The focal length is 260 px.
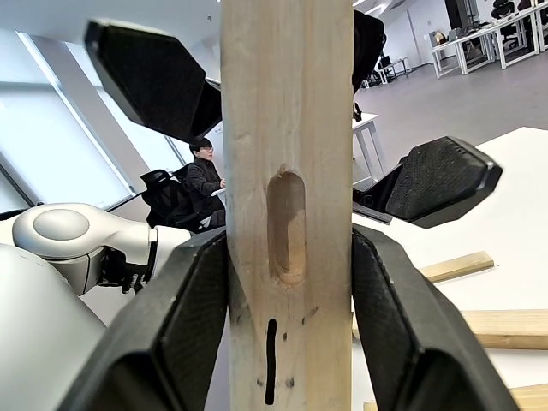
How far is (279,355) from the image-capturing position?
81 millimetres

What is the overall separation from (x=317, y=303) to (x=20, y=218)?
32.0 centimetres

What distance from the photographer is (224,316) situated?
84 millimetres

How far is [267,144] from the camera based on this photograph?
7.6 centimetres

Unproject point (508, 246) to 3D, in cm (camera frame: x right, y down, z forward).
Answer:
(32.0, 4.1, 37.2)

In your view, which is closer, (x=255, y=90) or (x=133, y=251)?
(x=255, y=90)

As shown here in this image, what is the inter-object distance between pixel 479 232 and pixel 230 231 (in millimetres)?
476

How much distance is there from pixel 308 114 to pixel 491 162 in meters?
0.067

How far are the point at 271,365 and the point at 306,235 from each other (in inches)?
1.68

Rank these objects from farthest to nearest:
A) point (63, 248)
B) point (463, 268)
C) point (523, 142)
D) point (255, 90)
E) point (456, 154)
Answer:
point (523, 142)
point (463, 268)
point (63, 248)
point (456, 154)
point (255, 90)

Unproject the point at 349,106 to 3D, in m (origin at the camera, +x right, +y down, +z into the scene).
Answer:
(0.020, -0.034, 0.080)

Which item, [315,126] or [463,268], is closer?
[315,126]

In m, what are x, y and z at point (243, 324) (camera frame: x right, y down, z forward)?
(-0.013, 0.034, 0.083)

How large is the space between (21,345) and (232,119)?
0.249 meters

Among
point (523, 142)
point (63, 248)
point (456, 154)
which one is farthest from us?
point (523, 142)

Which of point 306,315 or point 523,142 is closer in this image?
point 306,315

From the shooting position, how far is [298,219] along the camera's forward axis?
0.080 metres

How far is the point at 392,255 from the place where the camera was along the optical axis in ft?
0.227

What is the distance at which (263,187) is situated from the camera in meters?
0.077

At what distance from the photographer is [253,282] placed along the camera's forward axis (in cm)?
8.0

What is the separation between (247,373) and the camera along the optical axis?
84 mm

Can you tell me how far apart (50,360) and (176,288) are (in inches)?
9.24

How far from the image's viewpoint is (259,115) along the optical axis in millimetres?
76
